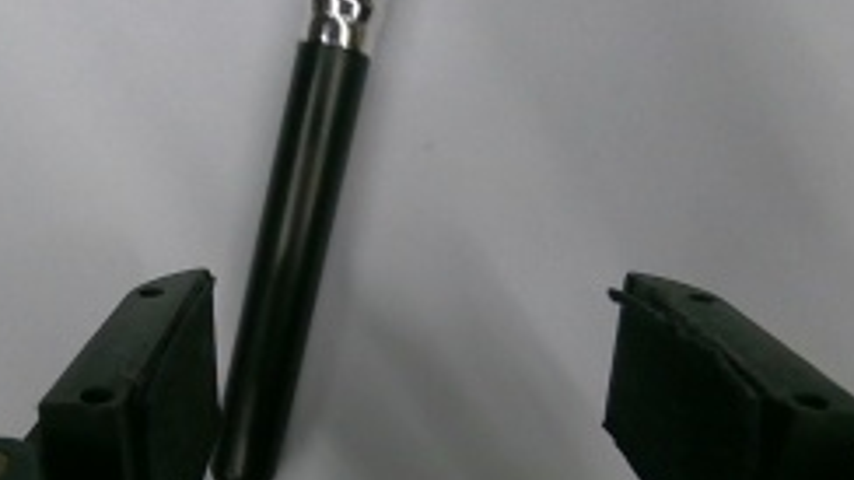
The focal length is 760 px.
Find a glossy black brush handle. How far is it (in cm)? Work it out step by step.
Pixel: (330, 68)
Endpoints: (254, 263), (315, 277)
Size in pixels = √((315 - 254)² + (277 - 263)²) = 63 px
True size ≈ 1.0 cm
Depth = focal length × true size / size in pixels = 760 × 1.0 / 63 = 12.1 cm
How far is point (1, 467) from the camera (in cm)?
6.8
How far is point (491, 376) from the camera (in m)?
0.133
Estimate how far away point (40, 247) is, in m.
0.134
